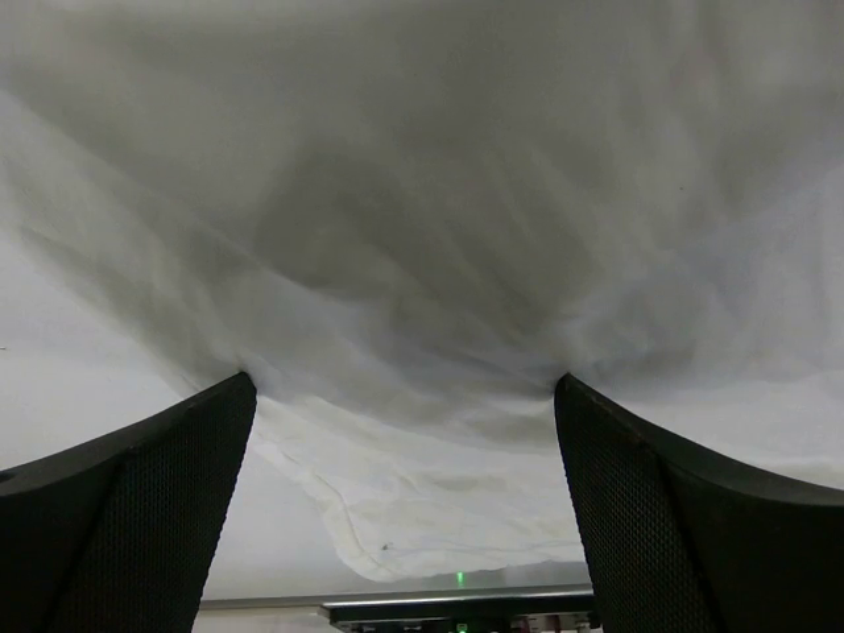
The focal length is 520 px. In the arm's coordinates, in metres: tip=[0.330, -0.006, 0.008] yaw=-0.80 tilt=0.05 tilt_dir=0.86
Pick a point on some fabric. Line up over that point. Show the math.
Fabric: at (405, 210)
Spot straight below the gripper: (400, 379)
Offset right in the image ≈ 0.003 m
Offset up in the image ≈ 0.062 m
Image right, in the arm's axes = (cos(yaw), sin(yaw)) = (cos(-0.80), sin(-0.80)) = (0.697, -0.717)
Image up, in the arm's axes = (-sin(yaw), cos(yaw)) = (0.717, 0.697)
Move = offset right × image right + offset up × image up = 0.003 × (0.697, -0.717) + 0.062 × (0.717, 0.697) = (0.047, 0.041) m
New position = tip + move = (0.330, -0.006) + (0.047, 0.041) = (0.377, 0.035) m
Distance to move = √(0.047² + 0.041²) = 0.062 m
Lined up already (within 0.02 m)? 0.062 ≥ 0.02, so no
